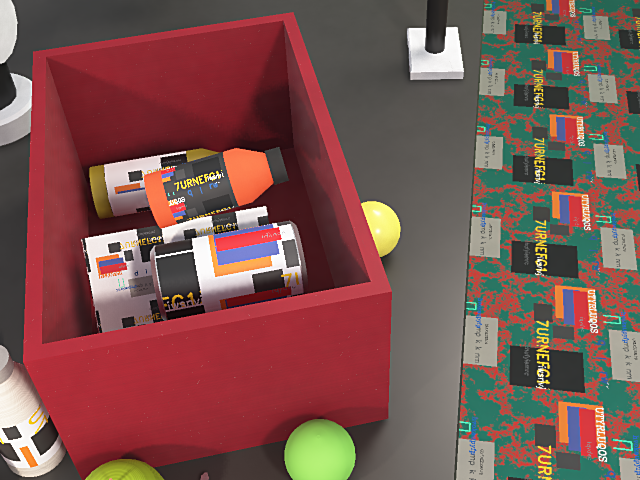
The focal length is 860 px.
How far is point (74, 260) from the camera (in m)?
0.790
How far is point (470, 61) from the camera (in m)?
1.092
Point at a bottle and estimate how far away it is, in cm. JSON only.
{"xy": [212, 184], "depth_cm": 71.4}
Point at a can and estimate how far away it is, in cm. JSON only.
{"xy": [228, 270], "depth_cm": 68.8}
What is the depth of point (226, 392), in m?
0.664
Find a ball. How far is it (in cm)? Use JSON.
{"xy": [319, 451], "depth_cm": 66.2}
